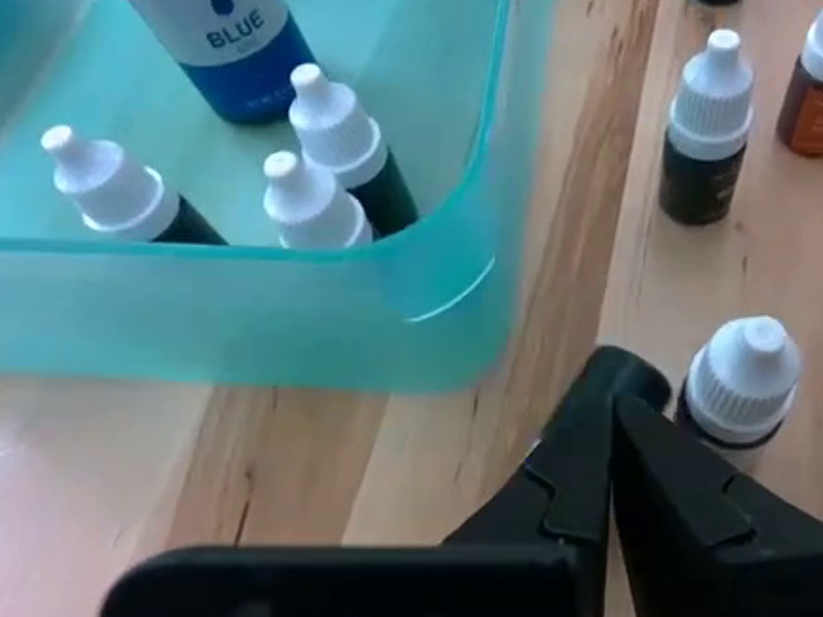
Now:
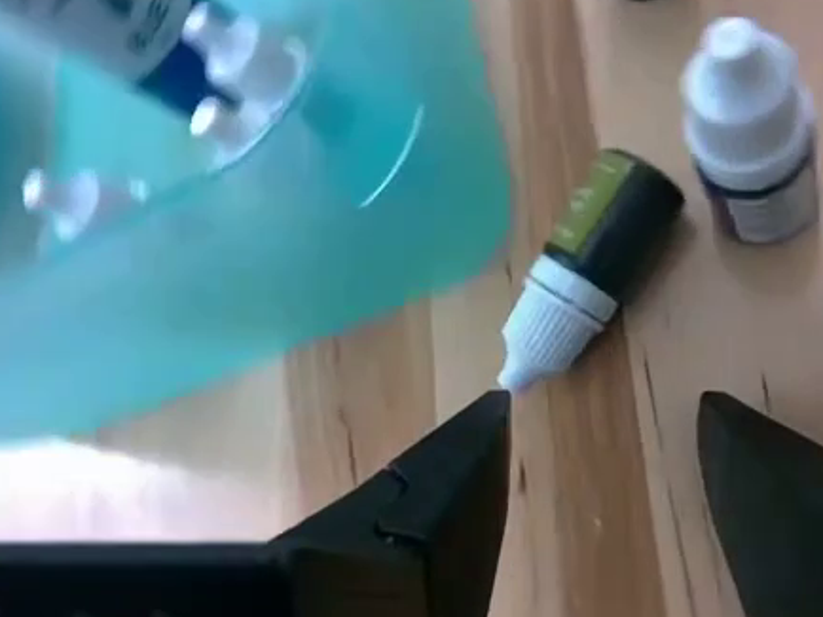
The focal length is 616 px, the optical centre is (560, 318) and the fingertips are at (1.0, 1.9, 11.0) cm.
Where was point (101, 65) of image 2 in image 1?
[161, 36]
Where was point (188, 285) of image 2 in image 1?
[171, 316]
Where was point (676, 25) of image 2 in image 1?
[698, 259]
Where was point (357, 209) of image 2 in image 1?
[391, 323]
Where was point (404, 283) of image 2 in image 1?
[376, 374]
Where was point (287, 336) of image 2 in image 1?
[226, 375]
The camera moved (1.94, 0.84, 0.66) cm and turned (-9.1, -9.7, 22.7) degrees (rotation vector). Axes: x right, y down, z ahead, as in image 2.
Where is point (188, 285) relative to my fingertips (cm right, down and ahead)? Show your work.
Match in image 1: (171, 316)
Lens distortion: small
With the camera's turn undone = (171, 316) rotated by (9.1, 9.7, -22.7) degrees = (311, 343)
Shift in x = 311 - 188 = 123 px
Pixels from centre = 311 - 560 = -249 px
Depth = (focal length × move right - pixels from centre × move ahead) / shift = (616 × 1.94 - (-249) × 0.66) / 123 = (1195.04 - (-164.34)) / 123 = 1359.38 / 123 = 11.1 cm
Right of the camera = (x - centre x) × depth / focal length = (188 - 560) × 11.1 / 616 = -6.7 cm
Down from the camera = (y - centre y) × depth / focal length = (285 - 318) × 11.1 / 616 = -0.6 cm
From the fingertips = (right, down, depth) - fingertips = (-6.7, -0.6, 11.1) - (1.0, 1.9, 11.0) = (-7.7, -2.5, 0.1) cm
Between the fingers? no
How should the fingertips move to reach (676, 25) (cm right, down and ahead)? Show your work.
Match in image 1: (698, 259)
Lens distortion: small
With the camera's turn undone = (698, 259) rotated by (9.1, 9.7, -22.7) degrees = (760, 79)
Shift in x = 760 - 676 = 84 px
Pixels from centre = 760 - 560 = 200 px
Depth = (focal length × move right - pixels from centre × move ahead) / shift = (616 × 1.94 - 200 × 0.66) / 84 = (1195.04 - 132) / 84 = 1063.04 / 84 = 12.7 cm
Right of the camera = (x - centre x) × depth / focal length = (676 - 560) × 12.7 / 616 = 2.4 cm
Down from the camera = (y - centre y) × depth / focal length = (25 - 318) × 12.7 / 616 = -6.0 cm
From the fingertips = (right, down, depth) - fingertips = (2.4, -6.0, 12.7) - (1.0, 1.9, 11.0) = (1.4, -7.9, 1.7) cm
Between the fingers? no
